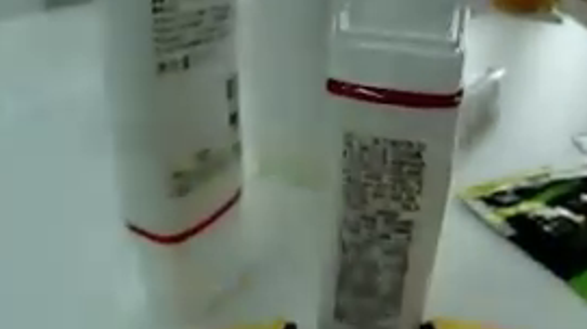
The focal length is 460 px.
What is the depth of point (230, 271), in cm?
14.5
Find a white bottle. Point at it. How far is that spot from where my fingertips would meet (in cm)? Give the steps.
Where the fingertips would meet: pixel (339, 291), depth ≈ 12.4 cm
White bottle: pixel (395, 85), depth ≈ 8.7 cm
Ahead = object depth − fingertip depth = 8.7 − 12.4 = -3.7 cm
Right of the fingertips ≈ 1.2 cm
Down from the fingertips ≈ -5.6 cm
Distance = √(ahead² + right² + down²) = √((-3.7)² + 1.2² + (-5.6)²) = 6.8 cm
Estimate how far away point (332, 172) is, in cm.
9.5
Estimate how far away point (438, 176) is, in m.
0.09
